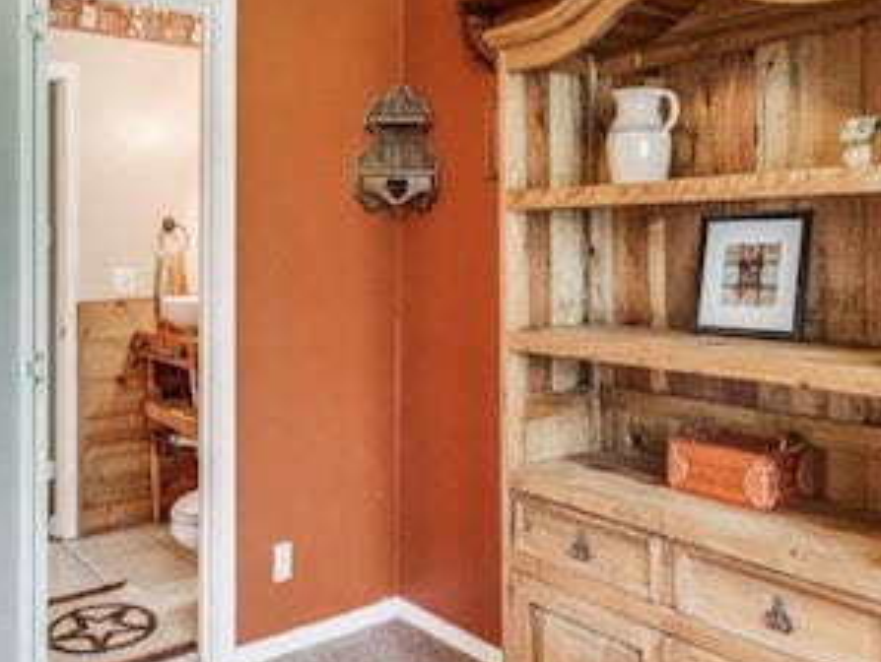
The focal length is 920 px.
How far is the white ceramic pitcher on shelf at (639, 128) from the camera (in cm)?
220.5
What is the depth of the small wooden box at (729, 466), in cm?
202.1
